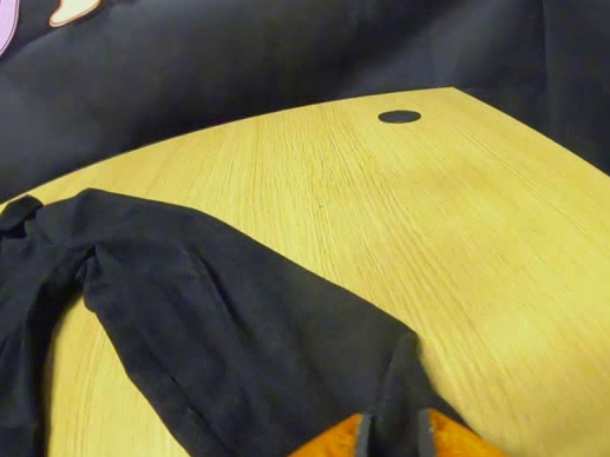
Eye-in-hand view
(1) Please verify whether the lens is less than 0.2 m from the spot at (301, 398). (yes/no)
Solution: yes
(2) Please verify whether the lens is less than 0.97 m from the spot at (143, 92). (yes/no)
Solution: yes
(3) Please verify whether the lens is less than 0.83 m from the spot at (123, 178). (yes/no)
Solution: yes
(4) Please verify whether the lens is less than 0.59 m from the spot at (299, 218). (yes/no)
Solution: yes
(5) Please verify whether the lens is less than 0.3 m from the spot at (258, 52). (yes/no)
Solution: no
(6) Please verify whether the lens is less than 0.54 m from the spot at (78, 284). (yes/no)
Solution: yes
